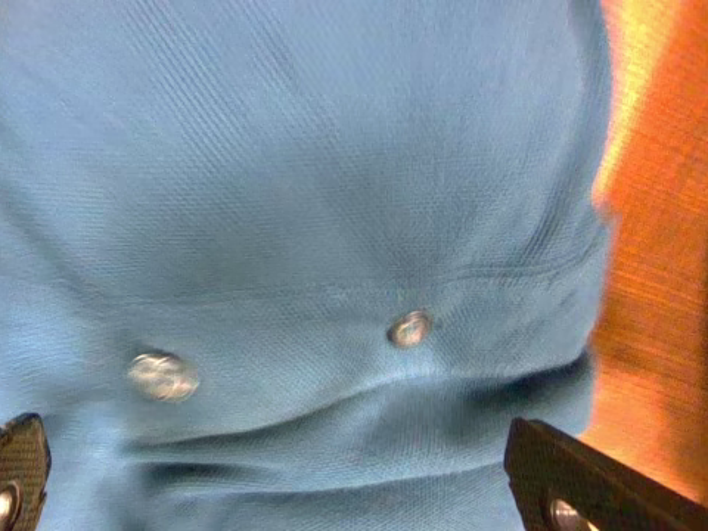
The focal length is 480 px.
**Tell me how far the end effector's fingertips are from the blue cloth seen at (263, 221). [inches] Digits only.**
3.3

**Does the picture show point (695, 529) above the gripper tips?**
no

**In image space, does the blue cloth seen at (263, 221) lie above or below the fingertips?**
above

